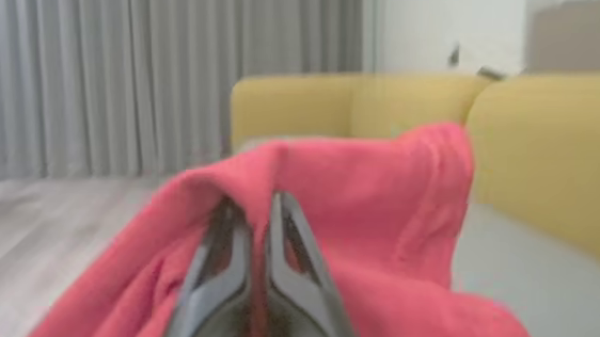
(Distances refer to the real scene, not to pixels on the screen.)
Input: Determine the distance from point (72, 36) to point (572, 55).
Output: roughly 2.82 meters
Input: Determine the distance from point (382, 13) to point (178, 124).
Output: roughly 1.47 meters
Input: Determine the distance from point (72, 228) to point (381, 118).
Output: roughly 1.44 meters
Input: How far away from the viewer does point (72, 36) sit?
Output: Close to 3.21 meters.
Input: Of point (72, 228) and point (572, 55), which one is farther from the camera?
Output: The farther one is point (72, 228).
Input: What's the distance to point (381, 118) from the camera position?
Output: That's 2.25 meters.
Input: What's the z-distance of point (139, 139) from the camera?
Output: About 3.39 meters from the camera.
Input: What's the camera depth reading for point (178, 124)?
Output: Looks like 3.43 meters.
